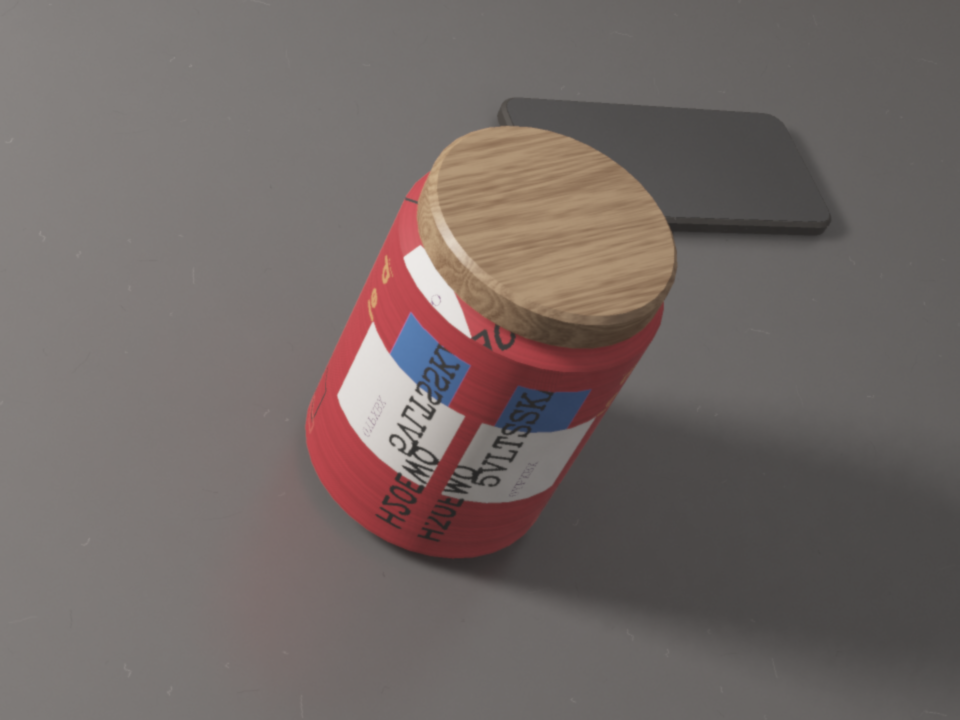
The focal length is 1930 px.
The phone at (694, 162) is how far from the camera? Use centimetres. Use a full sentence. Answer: The camera is separated from the phone at (694, 162) by 84 cm.
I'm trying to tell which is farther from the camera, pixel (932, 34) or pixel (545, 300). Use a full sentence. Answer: In this photo, of pixel (932, 34) and pixel (545, 300), the more distant one is pixel (932, 34).
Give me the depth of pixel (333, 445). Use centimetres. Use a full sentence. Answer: From where the picture was taken, pixel (333, 445) is about 64 cm away.
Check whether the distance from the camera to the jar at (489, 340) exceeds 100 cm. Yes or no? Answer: no
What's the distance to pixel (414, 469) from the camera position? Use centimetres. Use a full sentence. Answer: The z-distance from the camera to pixel (414, 469) is 62 cm.
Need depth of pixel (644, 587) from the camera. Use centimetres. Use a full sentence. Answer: The image puts pixel (644, 587) at a depth of 68 cm.
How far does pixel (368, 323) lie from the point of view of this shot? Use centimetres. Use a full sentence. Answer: Seen from the camera, pixel (368, 323) lies at a depth of 61 cm.
